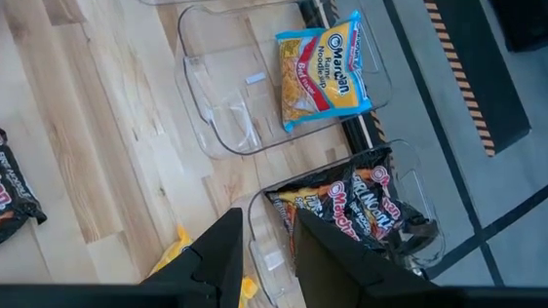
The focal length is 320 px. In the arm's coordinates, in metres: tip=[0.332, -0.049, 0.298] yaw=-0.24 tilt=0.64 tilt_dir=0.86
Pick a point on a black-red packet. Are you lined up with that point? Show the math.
Black-red packet: pixel (352, 211)
Going straight down, the gripper lands at: (174, 227)
Gap right in the picture ≈ 0.217 m
Gap up in the picture ≈ 0.022 m
Picture right, in the arm's axes = (cos(yaw), sin(yaw)) = (cos(-0.24), sin(-0.24)) = (0.971, -0.238)
Picture up, in the arm's axes = (-sin(yaw), cos(yaw)) = (0.238, 0.971)
Move = gap right × picture right + gap up × picture up = 0.217 × (0.971, -0.238) + 0.022 × (0.238, 0.971) = (0.216, -0.030) m
Target = tip + move = (0.332, -0.049) + (0.216, -0.030) = (0.548, -0.079) m
Length of the move = √(0.216² + (-0.030)²) = 0.218 m
Lined up (within 0.02 m)? 0.218 ≥ 0.02, so no
